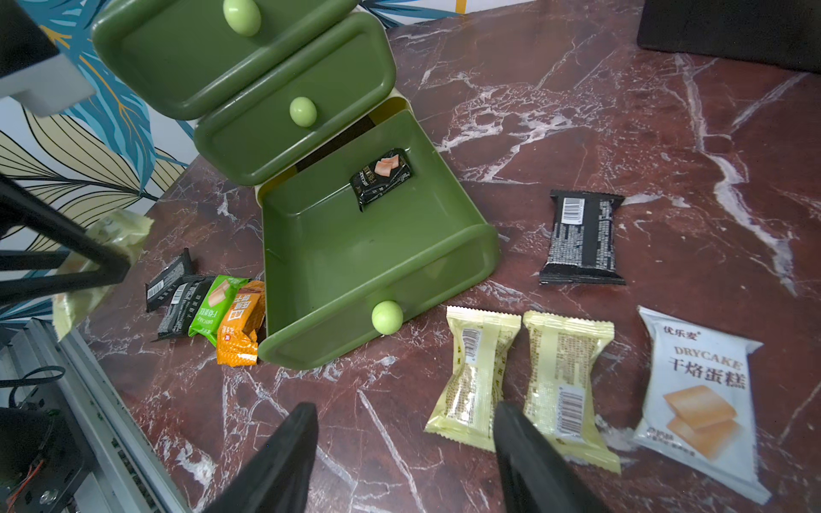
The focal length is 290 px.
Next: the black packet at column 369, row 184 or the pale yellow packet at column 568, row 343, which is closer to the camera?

The pale yellow packet is closer to the camera.

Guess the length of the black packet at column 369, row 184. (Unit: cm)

That's around 6.8 cm.

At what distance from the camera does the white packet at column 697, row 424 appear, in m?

Roughly 0.152 m from the viewpoint.

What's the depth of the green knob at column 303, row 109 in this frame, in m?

Looks like 0.264 m.

